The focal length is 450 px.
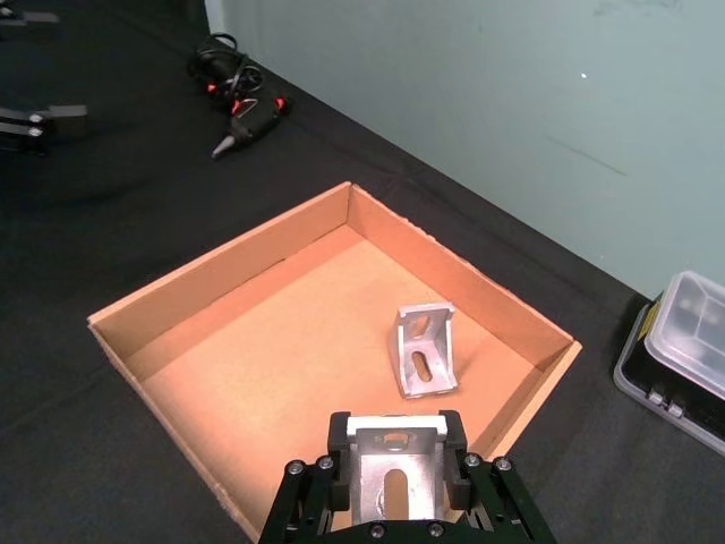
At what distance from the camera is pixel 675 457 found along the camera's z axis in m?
0.269

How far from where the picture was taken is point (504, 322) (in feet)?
0.987

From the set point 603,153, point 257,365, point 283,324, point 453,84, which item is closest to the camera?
point 257,365

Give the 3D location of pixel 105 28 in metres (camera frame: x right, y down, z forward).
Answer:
(-0.317, -0.303, 0.548)

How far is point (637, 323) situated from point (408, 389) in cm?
19.3

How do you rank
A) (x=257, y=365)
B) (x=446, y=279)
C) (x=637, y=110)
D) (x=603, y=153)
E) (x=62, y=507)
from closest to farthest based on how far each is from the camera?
(x=62, y=507), (x=257, y=365), (x=446, y=279), (x=637, y=110), (x=603, y=153)

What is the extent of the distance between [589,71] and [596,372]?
41.3cm

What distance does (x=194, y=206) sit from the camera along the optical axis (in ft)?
1.181

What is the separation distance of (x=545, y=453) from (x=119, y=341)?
0.255 metres

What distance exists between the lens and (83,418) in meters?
0.238

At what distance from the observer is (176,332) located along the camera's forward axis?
279 mm

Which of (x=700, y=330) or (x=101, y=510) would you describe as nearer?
(x=101, y=510)

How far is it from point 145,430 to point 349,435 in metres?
0.148

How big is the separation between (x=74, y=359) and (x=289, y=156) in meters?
0.251

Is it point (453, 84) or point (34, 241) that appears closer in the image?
point (34, 241)

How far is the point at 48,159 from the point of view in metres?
0.372

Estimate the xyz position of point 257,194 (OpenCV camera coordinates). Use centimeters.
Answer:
(-8.9, -6.7, 38.1)

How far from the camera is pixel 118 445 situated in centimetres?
23.2

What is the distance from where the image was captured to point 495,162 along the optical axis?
695mm

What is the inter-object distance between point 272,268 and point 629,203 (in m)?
0.503

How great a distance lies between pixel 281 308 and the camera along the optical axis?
303 mm

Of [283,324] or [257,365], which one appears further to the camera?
[283,324]

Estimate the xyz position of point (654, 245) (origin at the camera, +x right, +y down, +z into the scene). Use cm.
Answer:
(39.2, -3.7, 59.3)
